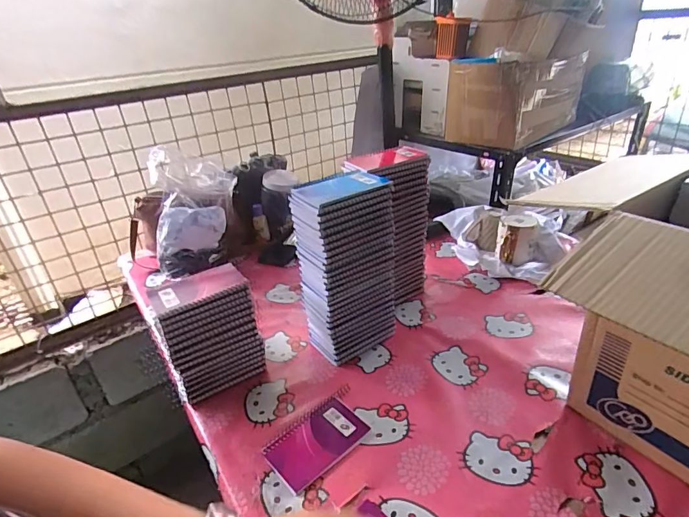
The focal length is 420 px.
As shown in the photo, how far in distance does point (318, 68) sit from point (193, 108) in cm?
42.2

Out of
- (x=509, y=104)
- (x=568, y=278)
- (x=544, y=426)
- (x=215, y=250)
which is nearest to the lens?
(x=568, y=278)

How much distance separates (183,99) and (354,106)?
21.28 inches

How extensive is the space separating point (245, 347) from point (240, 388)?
7.0 centimetres

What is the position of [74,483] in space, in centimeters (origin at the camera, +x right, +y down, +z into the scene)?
(-21.2, 17.7, 32.8)

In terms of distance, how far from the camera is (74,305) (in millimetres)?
1083

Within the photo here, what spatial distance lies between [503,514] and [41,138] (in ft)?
3.580

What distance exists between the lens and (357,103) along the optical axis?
4.421 ft

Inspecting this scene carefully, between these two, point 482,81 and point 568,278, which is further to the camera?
point 482,81

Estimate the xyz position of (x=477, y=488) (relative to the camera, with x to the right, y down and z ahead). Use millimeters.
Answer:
(159, 275, 498)

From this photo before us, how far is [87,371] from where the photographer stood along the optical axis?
43.07 inches

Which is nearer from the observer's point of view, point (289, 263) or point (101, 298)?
point (289, 263)

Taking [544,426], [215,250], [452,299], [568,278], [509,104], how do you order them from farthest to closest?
[509,104]
[215,250]
[452,299]
[544,426]
[568,278]

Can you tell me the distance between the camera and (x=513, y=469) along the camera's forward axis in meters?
0.514

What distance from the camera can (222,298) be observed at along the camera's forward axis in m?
0.598

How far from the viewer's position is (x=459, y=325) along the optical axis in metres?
0.761

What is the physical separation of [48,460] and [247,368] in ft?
1.137

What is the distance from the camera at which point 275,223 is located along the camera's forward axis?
3.569ft

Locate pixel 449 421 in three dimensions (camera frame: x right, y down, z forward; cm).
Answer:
(14.6, 22.7, 58.0)

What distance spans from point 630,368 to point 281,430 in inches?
17.74

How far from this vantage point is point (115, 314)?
3.720 ft

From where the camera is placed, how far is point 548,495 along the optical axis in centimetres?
47.9
